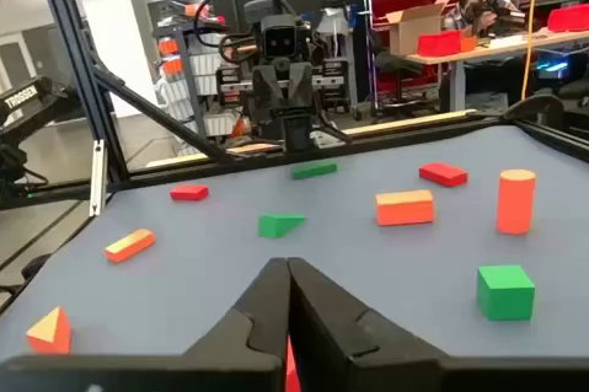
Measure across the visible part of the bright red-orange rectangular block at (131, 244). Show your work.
True span ≈ 6.1 cm
Edge pixels: (109, 257), (152, 233)
Span in pixels = sqrt((152 - 109)^2 + (257 - 233)^2) = 49 px
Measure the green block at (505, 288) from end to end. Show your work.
True span ≈ 4.1 cm
Edge pixels: (505, 266), (505, 318)
Span in pixels = 318 - 266 = 52 px
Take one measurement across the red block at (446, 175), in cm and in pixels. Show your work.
True span ≈ 5.9 cm
Edge pixels: (421, 167), (464, 181)
Span in pixels = sqrt((464 - 421)^2 + (181 - 167)^2) = 45 px
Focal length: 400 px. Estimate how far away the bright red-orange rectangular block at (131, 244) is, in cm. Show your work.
Distance = focal length * true span / span in pixels = 400 * 6.1 / 49 = 49.8 cm
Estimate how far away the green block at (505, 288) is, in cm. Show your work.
Distance = focal length * true span / span in pixels = 400 * 4.1 / 52 = 31.5 cm
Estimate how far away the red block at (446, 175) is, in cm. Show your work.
Distance = focal length * true span / span in pixels = 400 * 5.9 / 45 = 52.4 cm
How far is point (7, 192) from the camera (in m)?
0.785
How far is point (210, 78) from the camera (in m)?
2.595
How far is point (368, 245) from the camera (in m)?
0.435
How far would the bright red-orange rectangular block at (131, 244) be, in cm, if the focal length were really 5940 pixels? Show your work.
Distance = focal length * true span / span in pixels = 5940 * 6.1 / 49 = 739.5 cm
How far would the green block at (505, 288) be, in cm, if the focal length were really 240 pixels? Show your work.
Distance = focal length * true span / span in pixels = 240 * 4.1 / 52 = 18.9 cm
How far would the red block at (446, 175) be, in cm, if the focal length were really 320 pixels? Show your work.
Distance = focal length * true span / span in pixels = 320 * 5.9 / 45 = 42.0 cm
